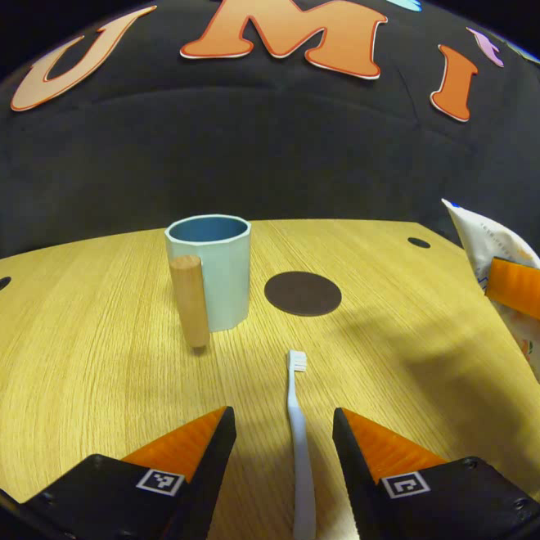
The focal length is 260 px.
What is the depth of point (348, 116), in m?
0.281
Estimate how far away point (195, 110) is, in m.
0.228
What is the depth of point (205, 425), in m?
0.109
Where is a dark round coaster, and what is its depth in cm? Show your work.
Pixel: (303, 294)
Edge pixels: (264, 293), (341, 293)
Span in pixels = 341 - 264 = 77 px
Real span ~ 7.5 cm
Distance = focal length * real span / span in pixels = 260 * 7.5 / 77 = 25.3 cm
